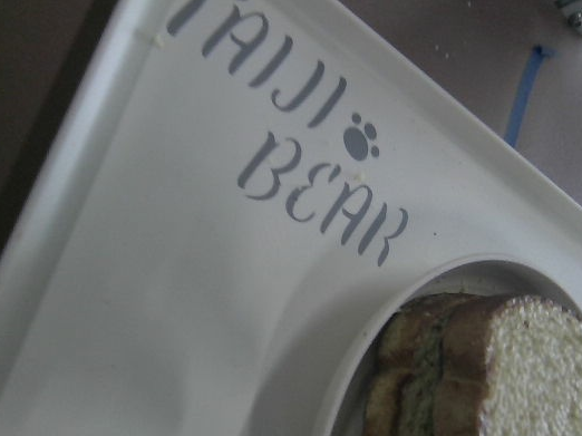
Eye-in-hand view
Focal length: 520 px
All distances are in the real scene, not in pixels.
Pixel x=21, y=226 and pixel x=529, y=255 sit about 24 cm from each other.
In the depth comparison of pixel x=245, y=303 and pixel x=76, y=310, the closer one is pixel x=76, y=310.
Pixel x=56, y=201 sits 16 cm from the camera.
